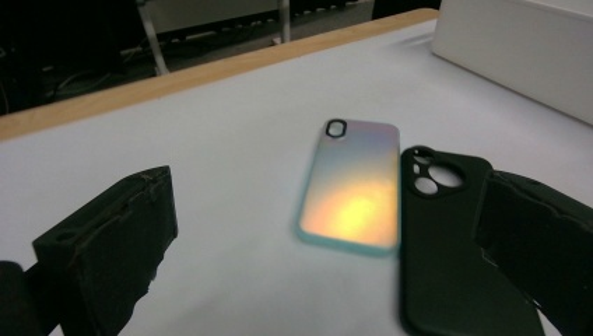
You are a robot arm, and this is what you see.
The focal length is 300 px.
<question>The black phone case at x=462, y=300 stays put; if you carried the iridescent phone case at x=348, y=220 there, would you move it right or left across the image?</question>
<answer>right</answer>
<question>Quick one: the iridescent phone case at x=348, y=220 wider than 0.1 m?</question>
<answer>nope</answer>
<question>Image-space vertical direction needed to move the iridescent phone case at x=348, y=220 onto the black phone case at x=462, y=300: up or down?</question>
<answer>down</answer>
